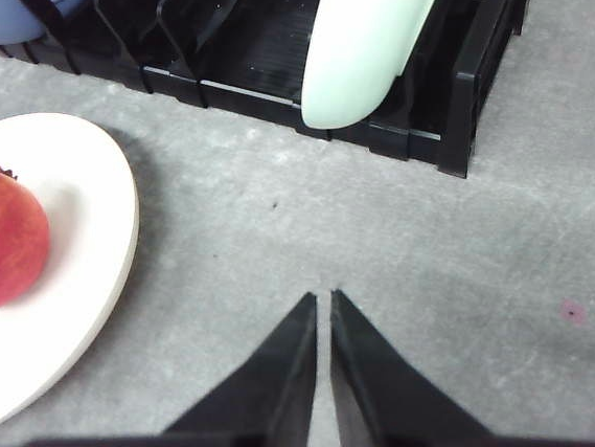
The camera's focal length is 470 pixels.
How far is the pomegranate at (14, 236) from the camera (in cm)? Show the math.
Physical size ~ 6.6 cm
Opposite edges: (14, 177), (14, 297)
Apparent size = 297 - 177 = 120 px
Depth = focal length * physical size / apparent size = 470 * 6.6 / 120 = 25.9 cm
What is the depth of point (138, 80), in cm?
32.6
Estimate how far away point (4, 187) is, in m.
0.252
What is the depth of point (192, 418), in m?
0.071
